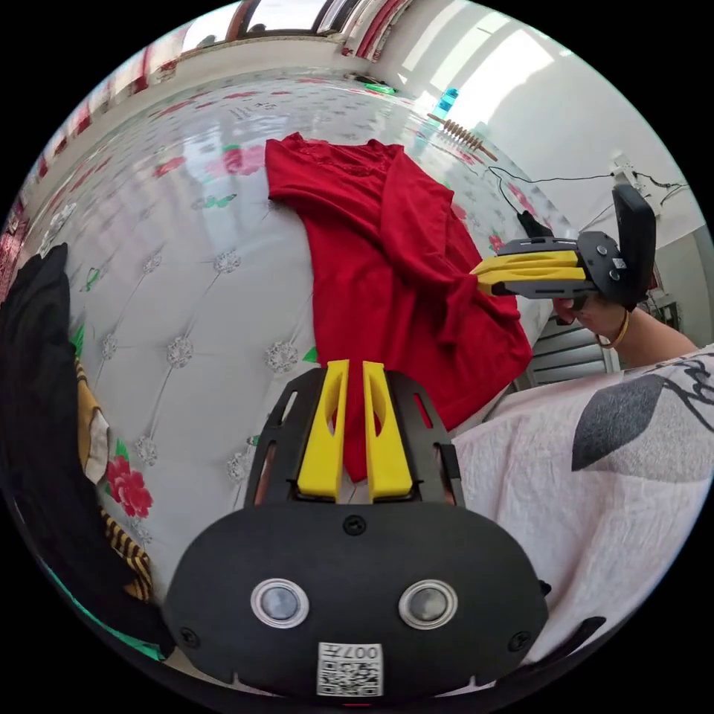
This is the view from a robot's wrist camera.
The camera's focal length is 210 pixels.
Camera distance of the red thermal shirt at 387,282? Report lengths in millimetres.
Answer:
That's 275 millimetres.
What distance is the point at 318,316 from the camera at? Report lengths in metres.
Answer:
0.246 metres, roughly.
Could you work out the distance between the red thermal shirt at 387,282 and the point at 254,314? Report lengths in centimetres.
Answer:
Just about 17.8 centimetres.
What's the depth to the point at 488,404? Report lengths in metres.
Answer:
The depth is 0.302 metres.
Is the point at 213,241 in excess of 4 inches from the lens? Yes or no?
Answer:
yes
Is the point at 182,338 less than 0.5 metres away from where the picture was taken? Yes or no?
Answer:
yes
